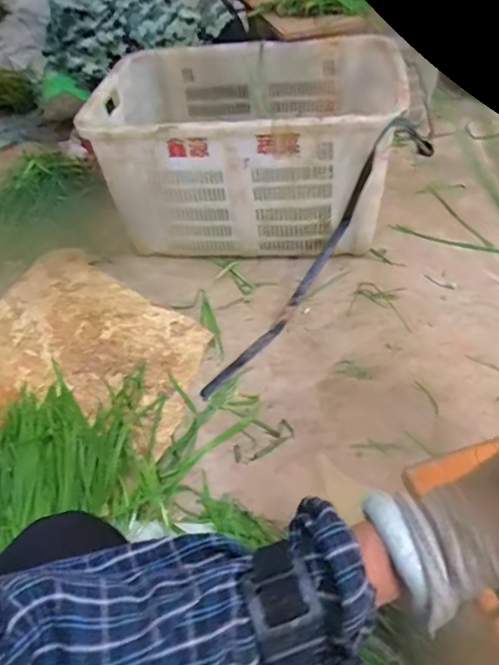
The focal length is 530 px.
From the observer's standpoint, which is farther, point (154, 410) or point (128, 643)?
point (154, 410)

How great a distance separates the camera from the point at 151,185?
1084 millimetres

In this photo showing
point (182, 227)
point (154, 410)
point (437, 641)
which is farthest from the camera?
point (182, 227)

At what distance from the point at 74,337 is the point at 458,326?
766mm

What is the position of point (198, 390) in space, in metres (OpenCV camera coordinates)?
(-0.096, 0.108, 0.987)

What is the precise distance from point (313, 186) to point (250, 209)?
5.57 inches

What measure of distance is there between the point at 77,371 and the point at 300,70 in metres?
0.930

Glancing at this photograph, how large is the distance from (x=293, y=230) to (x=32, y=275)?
1.803 ft

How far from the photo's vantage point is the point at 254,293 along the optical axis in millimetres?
1139

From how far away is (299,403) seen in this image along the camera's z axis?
3.200 feet

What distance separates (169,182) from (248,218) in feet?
0.594

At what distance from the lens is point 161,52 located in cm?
123.3

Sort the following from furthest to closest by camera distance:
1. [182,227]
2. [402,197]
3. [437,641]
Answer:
[402,197] → [182,227] → [437,641]

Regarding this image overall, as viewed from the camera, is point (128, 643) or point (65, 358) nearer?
point (128, 643)

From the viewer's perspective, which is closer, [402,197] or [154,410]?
[154,410]

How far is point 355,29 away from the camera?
1.305 m

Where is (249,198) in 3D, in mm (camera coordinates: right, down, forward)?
(1, -280, 1108)

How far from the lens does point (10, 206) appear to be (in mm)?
1240

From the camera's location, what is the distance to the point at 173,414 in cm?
96.5

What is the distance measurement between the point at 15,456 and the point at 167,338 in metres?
0.347

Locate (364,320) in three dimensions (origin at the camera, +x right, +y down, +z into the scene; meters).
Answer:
(0.237, -0.024, 1.095)

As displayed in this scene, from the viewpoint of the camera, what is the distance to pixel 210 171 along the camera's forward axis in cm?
106.4

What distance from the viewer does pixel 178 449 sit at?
0.912 metres
